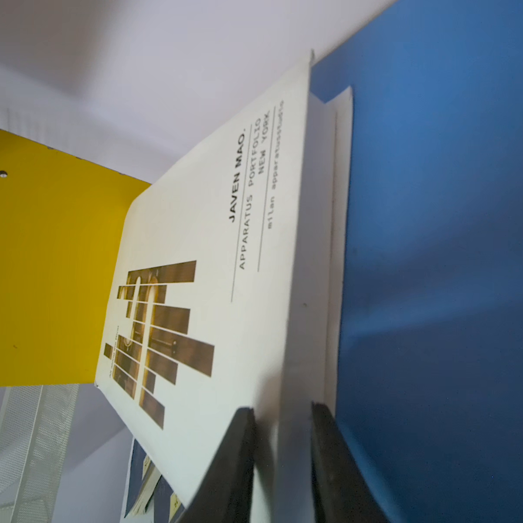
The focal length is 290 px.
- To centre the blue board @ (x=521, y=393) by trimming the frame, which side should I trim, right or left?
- left
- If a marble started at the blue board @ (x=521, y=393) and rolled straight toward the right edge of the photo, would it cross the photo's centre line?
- no
